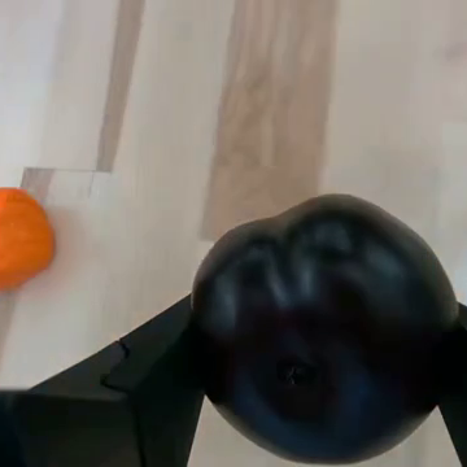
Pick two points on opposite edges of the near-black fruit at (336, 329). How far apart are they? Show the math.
Real span ~ 5.2 cm
Edge pixels: (204, 379), (451, 287)
Apparent span = sqrt((451 - 204)**2 + (379 - 287)**2) = 264 px
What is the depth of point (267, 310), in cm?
7.5
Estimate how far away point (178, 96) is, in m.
0.187
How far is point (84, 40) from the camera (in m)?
0.202
